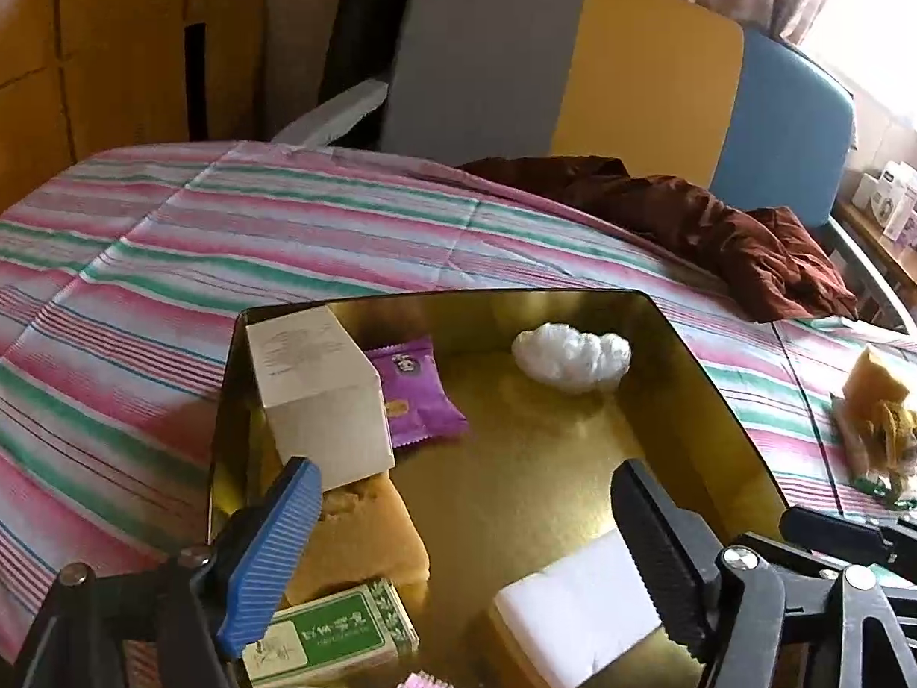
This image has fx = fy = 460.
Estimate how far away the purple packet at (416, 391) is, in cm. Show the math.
Physical span ≈ 5.9 cm
Edges: (402, 342), (431, 437)
Span in the image = √((431 − 402)² + (437 − 342)²) = 99 px
Distance = focal length × physical span / span in the image = 460 × 5.9 / 99 = 27.4 cm
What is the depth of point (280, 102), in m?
1.191
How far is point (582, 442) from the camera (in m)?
0.274
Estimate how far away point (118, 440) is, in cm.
21.6
